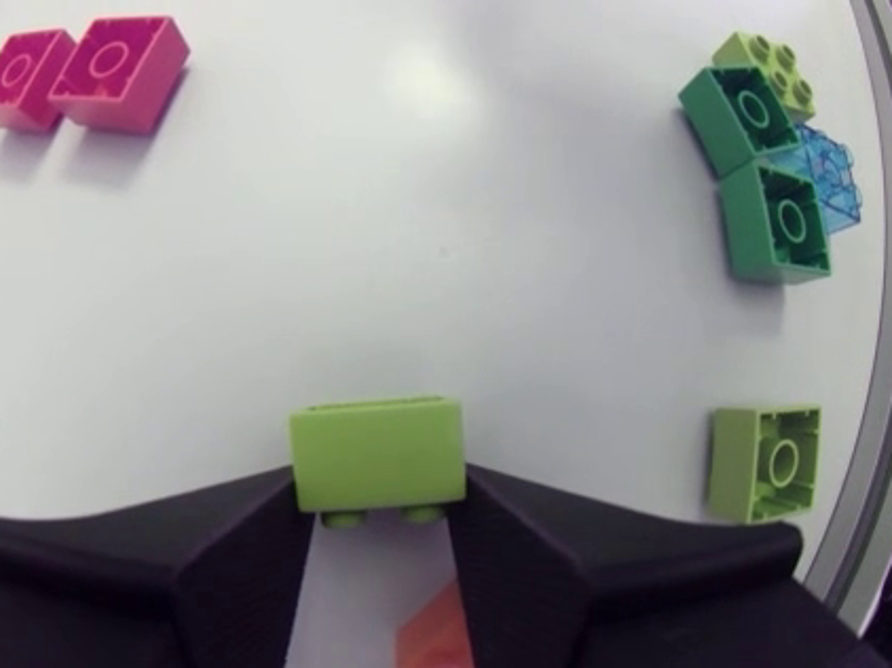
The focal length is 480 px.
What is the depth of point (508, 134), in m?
0.123
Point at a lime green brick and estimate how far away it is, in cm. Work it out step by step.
Pixel: (381, 453)
Edges: (293, 468), (463, 456)
Apparent size = sqrt((463 - 293)^2 + (468 - 456)^2) = 170 px
True size: about 3.1 cm
Depth = focal length * true size / apparent size = 480 * 3.1 / 170 = 8.8 cm
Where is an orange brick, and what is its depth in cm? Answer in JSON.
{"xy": [442, 654], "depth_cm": 9.1}
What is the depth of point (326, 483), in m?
0.086
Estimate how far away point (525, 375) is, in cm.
11.7
